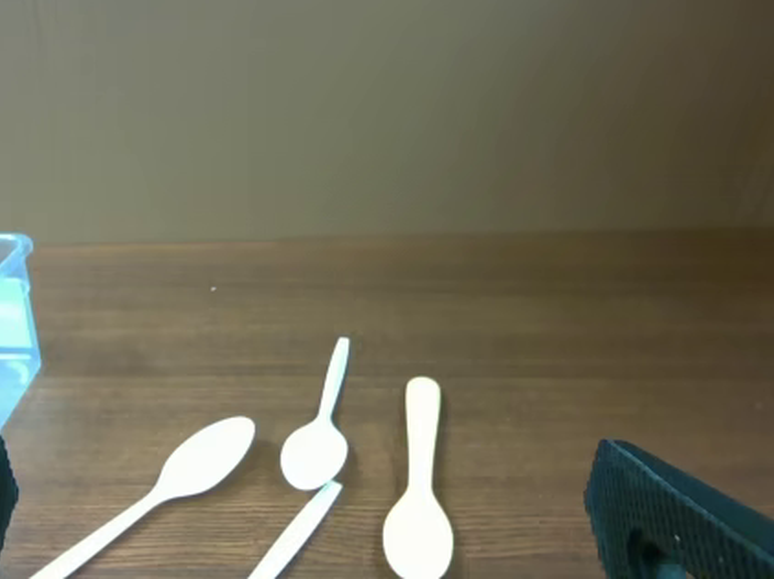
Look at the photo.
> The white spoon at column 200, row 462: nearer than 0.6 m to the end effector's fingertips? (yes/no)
yes
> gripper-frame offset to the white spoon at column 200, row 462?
left 0.058 m, down 0.184 m and forward 0.188 m
